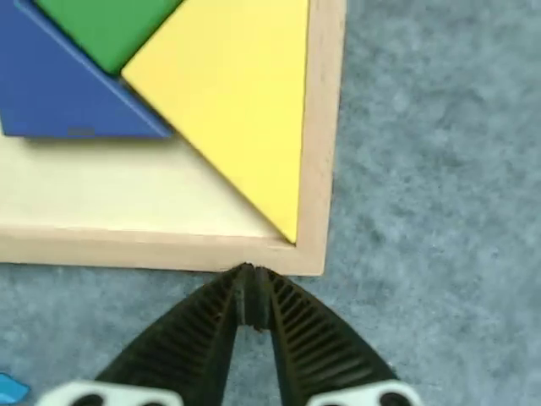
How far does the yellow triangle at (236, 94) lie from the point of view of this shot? ~103 millimeters
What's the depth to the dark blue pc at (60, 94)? ~101 millimeters
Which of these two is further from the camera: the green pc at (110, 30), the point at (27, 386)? the point at (27, 386)
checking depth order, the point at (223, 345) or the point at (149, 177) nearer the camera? the point at (223, 345)
